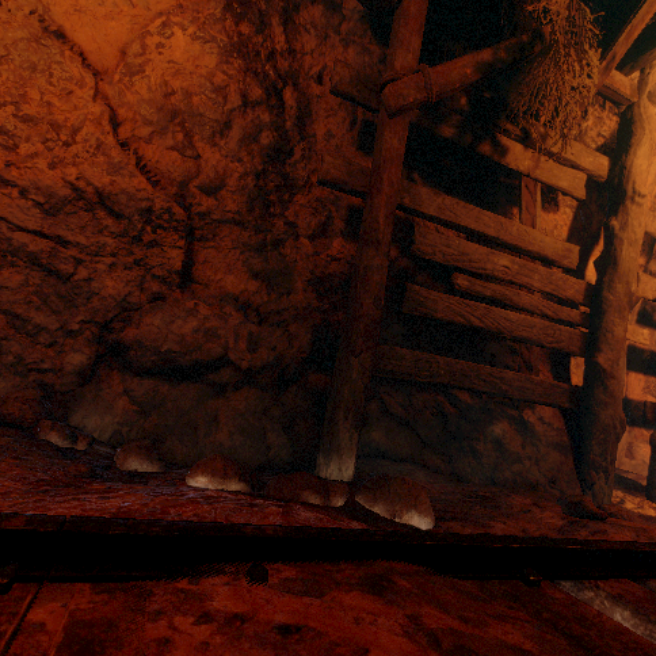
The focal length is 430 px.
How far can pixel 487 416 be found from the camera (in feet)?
13.2

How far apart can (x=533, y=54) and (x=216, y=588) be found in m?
4.34

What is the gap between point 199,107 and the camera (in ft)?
11.2

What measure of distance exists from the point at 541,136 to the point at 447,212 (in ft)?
4.36

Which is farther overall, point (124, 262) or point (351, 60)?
point (351, 60)

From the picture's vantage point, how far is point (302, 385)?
11.6ft

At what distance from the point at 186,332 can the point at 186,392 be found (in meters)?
0.46

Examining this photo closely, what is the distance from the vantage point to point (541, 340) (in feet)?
13.0

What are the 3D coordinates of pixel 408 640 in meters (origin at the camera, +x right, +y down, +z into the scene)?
(0.16, 0.61, 0.80)

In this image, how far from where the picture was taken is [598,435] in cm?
382

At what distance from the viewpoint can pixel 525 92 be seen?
12.0ft

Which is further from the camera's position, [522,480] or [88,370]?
[522,480]

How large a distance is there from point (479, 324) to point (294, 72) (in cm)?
261

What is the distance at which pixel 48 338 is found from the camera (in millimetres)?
3177

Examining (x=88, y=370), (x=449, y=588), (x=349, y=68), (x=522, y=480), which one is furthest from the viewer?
(x=522, y=480)

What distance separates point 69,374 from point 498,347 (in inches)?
143

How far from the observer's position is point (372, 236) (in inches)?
127

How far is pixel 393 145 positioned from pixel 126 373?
8.39 feet

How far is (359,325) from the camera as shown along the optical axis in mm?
3154

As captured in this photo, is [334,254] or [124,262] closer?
[124,262]

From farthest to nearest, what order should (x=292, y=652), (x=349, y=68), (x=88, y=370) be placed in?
(x=349, y=68)
(x=88, y=370)
(x=292, y=652)

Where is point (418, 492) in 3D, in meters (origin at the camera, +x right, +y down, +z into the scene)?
(0.53, 0.96, 2.43)

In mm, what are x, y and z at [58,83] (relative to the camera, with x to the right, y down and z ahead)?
(-1818, -1649, 3170)
